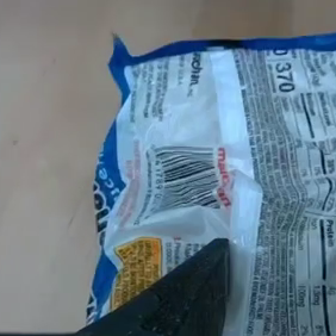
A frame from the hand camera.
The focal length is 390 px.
Okay, pixel (261, 330) versus pixel (191, 180): which one's closer to the camera?
Pixel (261, 330)
Tell me the distance between the camera and the blue packet @ (273, 196). In centimetres, please.
About 11.8 cm
In this picture, how far from the camera is pixel (284, 229)? In centimetres, please.
About 11.3 cm
